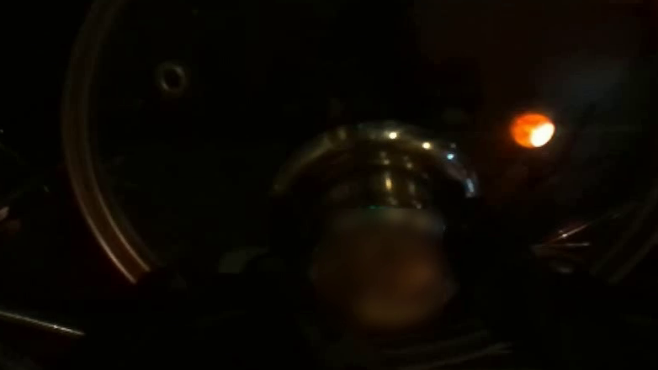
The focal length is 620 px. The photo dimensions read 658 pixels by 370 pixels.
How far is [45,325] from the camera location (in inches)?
10.43

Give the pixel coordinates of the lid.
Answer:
(360, 46)

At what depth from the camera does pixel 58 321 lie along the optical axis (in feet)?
0.875

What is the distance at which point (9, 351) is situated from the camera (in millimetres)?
280

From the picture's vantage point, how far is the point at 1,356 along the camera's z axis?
0.907ft

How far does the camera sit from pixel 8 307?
261 millimetres
